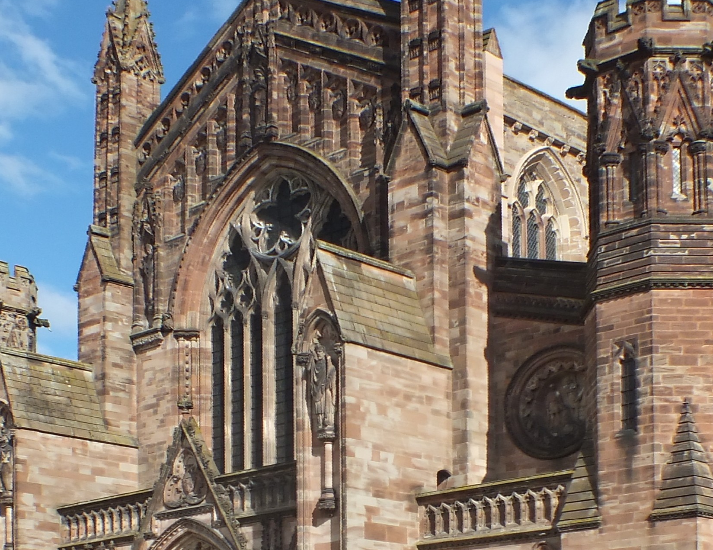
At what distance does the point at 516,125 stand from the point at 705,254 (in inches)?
379

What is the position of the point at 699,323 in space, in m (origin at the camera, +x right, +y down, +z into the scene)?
(5.24, 0.74, 24.40)

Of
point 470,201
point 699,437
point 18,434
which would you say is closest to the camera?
point 699,437

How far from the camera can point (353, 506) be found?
1043 inches

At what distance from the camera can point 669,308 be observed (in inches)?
962

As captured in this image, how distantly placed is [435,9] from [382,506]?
9.83 meters

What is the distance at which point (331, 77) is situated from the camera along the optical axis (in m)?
33.5

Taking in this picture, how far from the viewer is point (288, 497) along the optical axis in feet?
93.9

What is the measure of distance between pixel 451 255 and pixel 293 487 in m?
5.08

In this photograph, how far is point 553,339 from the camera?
28316 mm

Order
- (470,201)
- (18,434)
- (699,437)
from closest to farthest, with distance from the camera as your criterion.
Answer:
(699,437) < (470,201) < (18,434)

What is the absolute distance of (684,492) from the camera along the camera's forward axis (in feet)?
76.3

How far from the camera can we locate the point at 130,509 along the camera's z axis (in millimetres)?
32585

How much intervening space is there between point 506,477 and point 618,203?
5.68 meters

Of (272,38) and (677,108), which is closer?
(677,108)

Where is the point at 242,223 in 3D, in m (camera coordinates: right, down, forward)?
(-2.46, -1.11, 35.16)

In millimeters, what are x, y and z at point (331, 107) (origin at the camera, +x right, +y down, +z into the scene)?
(-498, -3429, 33367)

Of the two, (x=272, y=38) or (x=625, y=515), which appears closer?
(x=625, y=515)

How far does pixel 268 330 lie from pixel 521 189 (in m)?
6.22

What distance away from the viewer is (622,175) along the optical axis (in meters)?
26.0

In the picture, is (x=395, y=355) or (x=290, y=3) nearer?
(x=395, y=355)

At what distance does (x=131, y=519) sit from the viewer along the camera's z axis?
107 feet

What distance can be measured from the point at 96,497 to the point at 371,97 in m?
10.4
